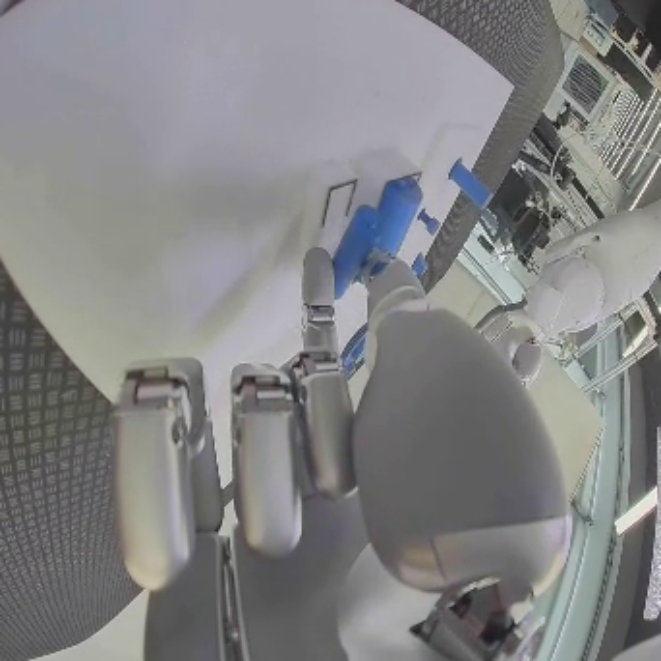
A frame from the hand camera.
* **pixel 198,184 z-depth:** 8 cm
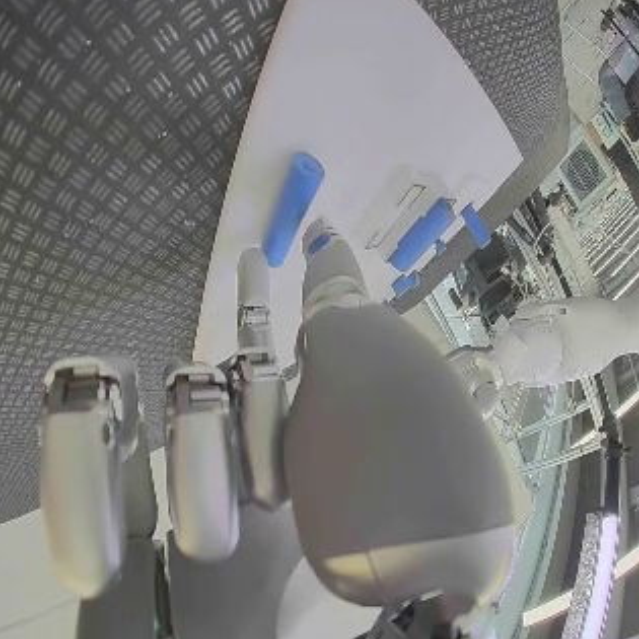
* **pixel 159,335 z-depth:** 16 cm
